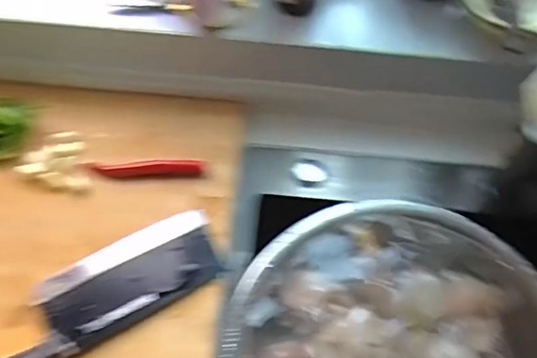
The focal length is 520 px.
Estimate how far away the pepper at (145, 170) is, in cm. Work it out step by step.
Edge pixels: (88, 169), (205, 166)
Physical span ≈ 13.3 cm
Apparent span = √((205 − 88)² + (169 − 166)²) = 117 px
Depth = focal length × physical span / apparent span = 520 × 13.3 / 117 = 59.1 cm
